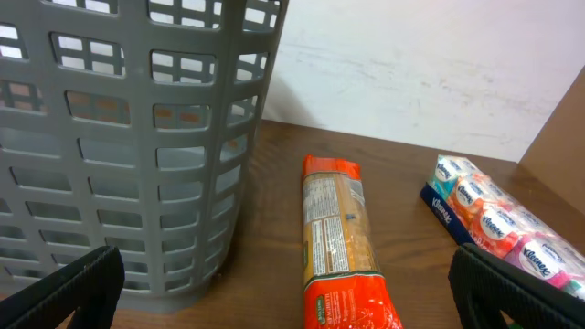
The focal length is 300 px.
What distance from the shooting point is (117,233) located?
0.181 meters

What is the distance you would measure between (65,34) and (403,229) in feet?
1.289

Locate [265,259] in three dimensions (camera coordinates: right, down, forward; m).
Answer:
(-0.026, 0.101, 0.313)

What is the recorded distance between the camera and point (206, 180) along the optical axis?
0.549 feet

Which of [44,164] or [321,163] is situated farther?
[321,163]

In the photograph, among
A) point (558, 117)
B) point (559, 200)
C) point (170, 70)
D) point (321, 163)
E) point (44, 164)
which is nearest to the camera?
point (44, 164)

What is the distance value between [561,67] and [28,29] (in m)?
0.776

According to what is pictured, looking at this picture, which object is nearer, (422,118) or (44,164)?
(44,164)

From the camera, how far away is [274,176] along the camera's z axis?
0.450 m

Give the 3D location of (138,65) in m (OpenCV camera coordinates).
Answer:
(-0.061, -0.040, 0.119)

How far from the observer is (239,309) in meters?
0.260

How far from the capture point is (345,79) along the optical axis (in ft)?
1.917

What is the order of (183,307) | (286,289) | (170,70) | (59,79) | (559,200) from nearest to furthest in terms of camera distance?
(59,79), (183,307), (286,289), (170,70), (559,200)

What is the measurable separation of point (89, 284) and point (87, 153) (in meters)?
0.111

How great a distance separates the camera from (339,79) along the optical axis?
0.583 metres

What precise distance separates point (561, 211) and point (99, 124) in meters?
0.685

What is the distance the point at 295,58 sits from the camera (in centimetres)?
56.4

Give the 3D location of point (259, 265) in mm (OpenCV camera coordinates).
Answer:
(-32, 105, 304)

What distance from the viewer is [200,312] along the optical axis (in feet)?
0.826

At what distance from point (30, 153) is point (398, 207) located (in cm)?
41.5

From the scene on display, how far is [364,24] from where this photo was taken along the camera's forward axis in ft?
1.742

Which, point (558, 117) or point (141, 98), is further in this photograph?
point (558, 117)

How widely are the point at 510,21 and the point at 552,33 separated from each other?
0.084 metres
